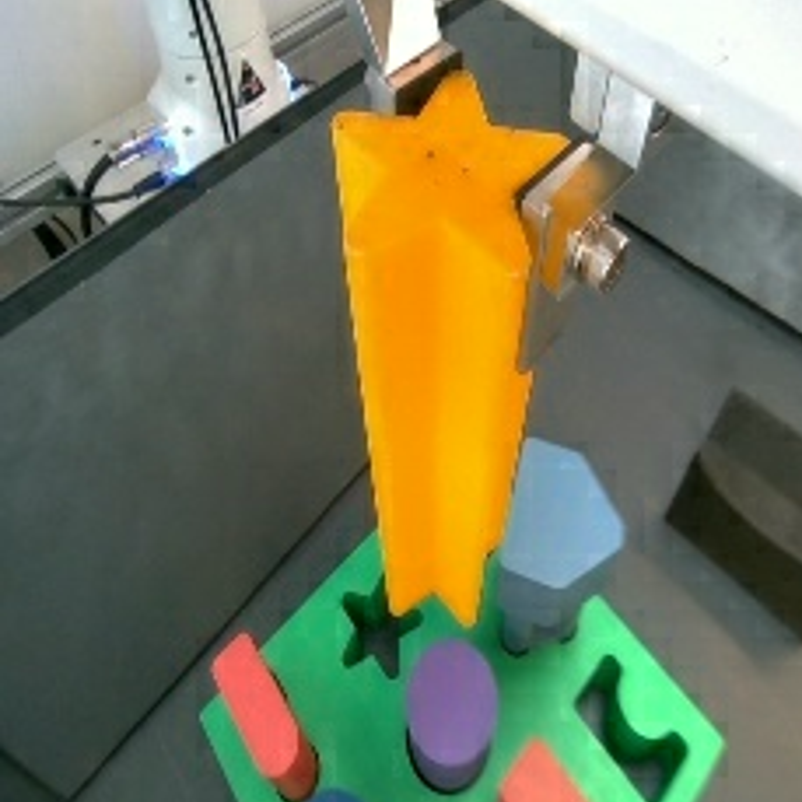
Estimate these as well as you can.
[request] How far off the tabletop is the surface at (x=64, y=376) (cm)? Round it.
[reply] 14 centimeters
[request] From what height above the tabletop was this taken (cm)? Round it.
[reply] 41 centimeters
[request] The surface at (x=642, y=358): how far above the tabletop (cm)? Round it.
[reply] 0 centimeters
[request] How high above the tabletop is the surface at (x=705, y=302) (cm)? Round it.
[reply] 0 centimeters
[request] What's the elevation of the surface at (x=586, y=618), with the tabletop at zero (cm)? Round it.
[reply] 5 centimeters
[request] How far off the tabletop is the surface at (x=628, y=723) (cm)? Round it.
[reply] 5 centimeters
